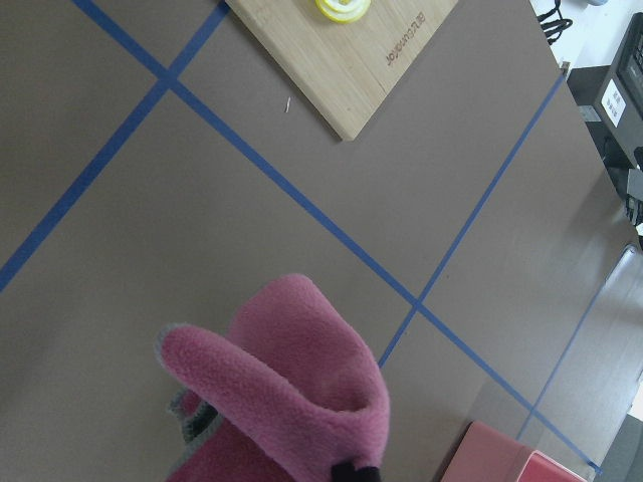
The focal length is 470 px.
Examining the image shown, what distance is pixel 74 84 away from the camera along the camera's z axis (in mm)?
341

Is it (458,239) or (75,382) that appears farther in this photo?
(458,239)

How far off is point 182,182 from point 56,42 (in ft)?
0.435

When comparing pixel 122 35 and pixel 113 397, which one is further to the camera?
pixel 113 397

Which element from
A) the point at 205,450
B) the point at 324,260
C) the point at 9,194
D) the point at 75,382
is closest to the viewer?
the point at 205,450

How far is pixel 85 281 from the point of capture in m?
0.372

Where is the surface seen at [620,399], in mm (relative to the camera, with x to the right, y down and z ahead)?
(660, 344, 1029)

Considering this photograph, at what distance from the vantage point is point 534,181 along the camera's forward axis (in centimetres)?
68.1

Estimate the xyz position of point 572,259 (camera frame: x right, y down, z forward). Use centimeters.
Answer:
(42.1, 2.7, 78.6)

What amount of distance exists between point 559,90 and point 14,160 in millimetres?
674

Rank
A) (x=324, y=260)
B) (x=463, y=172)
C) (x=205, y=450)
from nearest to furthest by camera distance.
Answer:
(x=205, y=450) < (x=324, y=260) < (x=463, y=172)

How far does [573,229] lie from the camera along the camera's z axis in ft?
2.523

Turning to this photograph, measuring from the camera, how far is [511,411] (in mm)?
775

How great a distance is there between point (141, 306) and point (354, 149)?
25.9cm

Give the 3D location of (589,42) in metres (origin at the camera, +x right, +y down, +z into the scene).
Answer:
(0.493, -0.371, 0.858)

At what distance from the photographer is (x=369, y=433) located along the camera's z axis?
15.5 centimetres

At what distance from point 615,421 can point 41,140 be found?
3.939 ft

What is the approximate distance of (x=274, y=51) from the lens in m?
0.412

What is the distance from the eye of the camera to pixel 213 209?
41.9cm

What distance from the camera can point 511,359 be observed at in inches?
29.26

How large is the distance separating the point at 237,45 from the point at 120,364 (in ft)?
0.955

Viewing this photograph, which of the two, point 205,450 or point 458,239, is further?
point 458,239

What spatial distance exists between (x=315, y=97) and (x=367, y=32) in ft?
0.276
